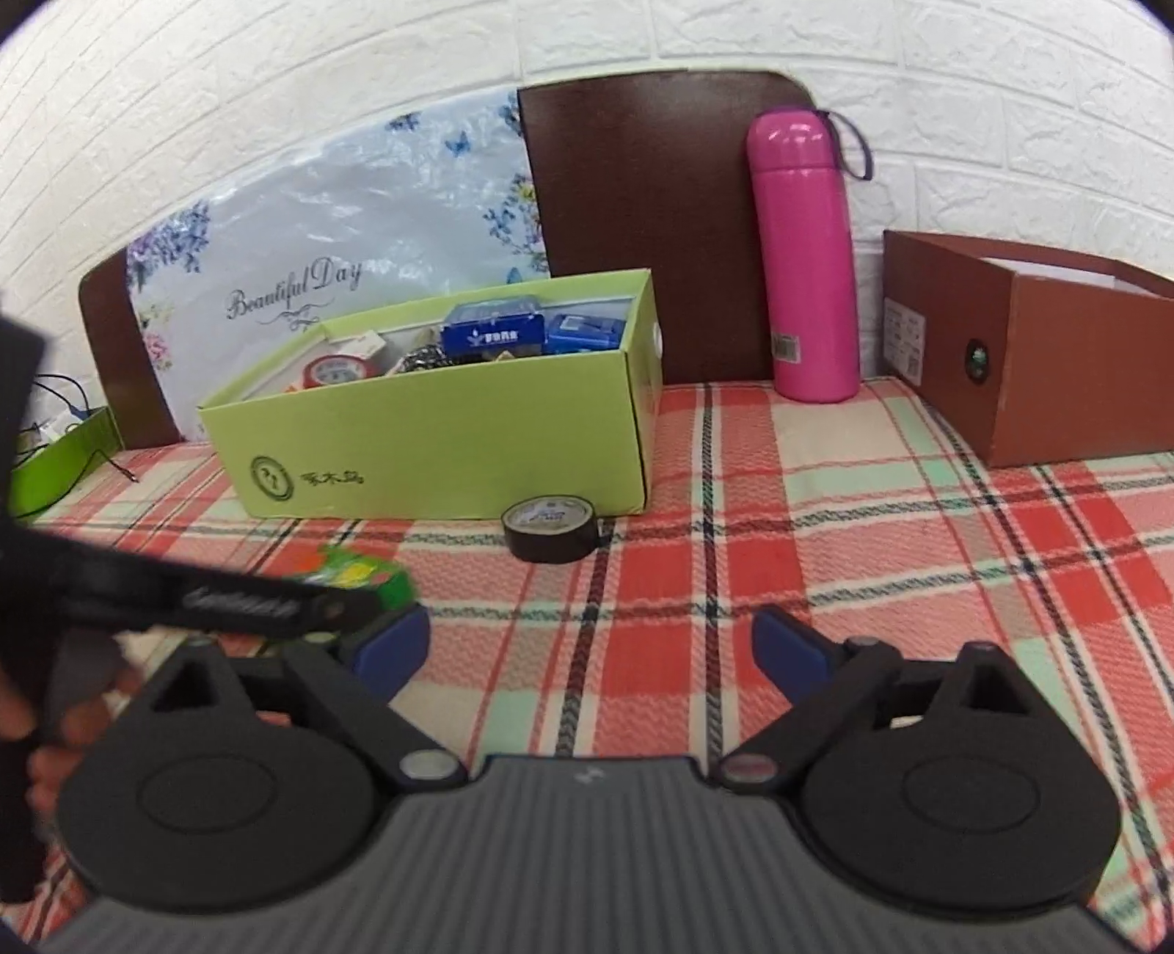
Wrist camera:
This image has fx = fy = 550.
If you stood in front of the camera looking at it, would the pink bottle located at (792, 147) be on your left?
yes
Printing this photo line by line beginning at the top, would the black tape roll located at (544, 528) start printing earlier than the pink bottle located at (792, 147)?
no
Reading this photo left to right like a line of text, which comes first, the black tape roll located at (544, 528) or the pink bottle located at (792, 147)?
the black tape roll
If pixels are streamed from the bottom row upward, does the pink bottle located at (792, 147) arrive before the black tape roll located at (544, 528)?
no
